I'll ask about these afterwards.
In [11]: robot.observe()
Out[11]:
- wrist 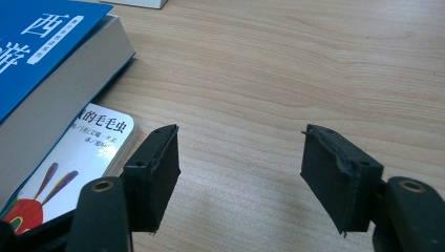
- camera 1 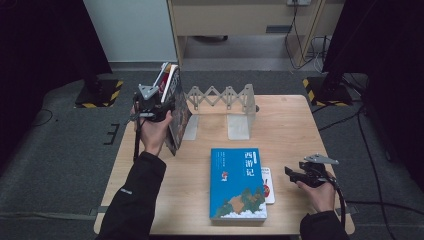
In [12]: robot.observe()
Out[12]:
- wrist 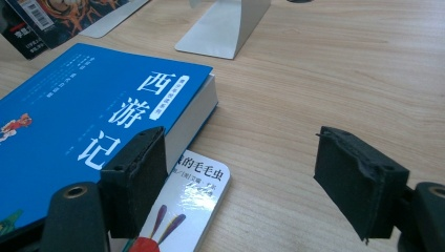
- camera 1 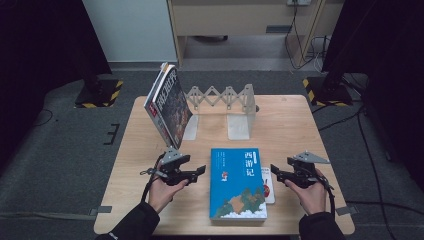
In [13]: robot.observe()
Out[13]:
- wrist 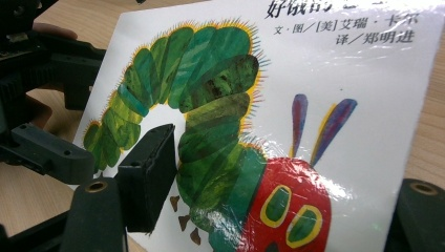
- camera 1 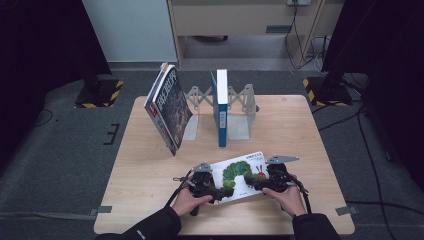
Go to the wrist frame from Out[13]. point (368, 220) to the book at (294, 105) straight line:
40 millimetres
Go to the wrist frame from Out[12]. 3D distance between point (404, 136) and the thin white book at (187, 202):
166 millimetres
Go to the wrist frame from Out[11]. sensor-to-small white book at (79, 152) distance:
136 millimetres
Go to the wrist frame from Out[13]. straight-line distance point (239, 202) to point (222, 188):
8 millimetres
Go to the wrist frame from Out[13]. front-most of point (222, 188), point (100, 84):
point (222, 188)
